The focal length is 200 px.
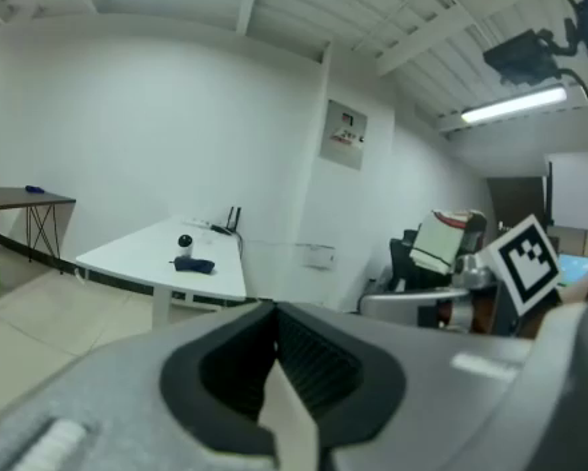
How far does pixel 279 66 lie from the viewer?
4.858 feet

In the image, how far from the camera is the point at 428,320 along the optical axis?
0.153m

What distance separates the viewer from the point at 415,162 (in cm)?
233.5

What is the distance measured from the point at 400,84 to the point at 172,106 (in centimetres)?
255.9

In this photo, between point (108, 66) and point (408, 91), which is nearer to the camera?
point (108, 66)

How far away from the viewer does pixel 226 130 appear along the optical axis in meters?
1.456

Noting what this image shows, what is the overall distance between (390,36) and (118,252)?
2.553 meters

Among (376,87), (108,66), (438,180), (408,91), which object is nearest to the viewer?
(108,66)

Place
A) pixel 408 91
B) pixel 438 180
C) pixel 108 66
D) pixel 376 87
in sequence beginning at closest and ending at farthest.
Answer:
pixel 108 66 → pixel 376 87 → pixel 408 91 → pixel 438 180

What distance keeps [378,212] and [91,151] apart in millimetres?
2681

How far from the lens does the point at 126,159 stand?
119.9 cm

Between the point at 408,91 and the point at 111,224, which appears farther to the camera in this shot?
the point at 408,91

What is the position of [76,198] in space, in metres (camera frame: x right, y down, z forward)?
(-1.798, -0.243, 1.082)

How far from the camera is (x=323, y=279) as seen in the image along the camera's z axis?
72.76 inches

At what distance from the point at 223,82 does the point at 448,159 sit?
3.326 meters

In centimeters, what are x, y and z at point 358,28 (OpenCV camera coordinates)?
(66.9, -182.7, 123.9)

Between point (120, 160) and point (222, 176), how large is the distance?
2.884 feet

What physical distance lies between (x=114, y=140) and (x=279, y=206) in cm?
155.1

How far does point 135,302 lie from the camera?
4.316 feet

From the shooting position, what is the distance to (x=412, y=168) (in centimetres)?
233.1

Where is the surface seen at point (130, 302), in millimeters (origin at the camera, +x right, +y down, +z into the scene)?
(-1278, 588, 1281)

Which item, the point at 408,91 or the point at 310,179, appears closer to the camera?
the point at 310,179

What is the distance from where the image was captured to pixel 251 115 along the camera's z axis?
4.926 feet
